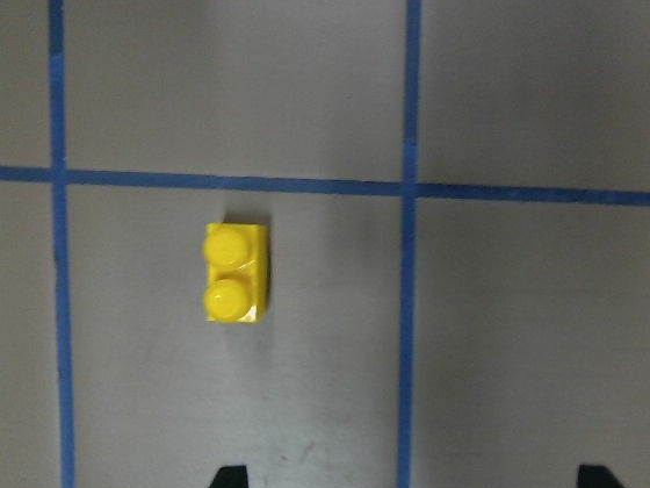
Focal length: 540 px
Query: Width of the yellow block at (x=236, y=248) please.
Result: About 3.9 cm.
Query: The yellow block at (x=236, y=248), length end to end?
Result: About 6.1 cm.
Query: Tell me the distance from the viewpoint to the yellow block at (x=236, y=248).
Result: About 32.6 cm.
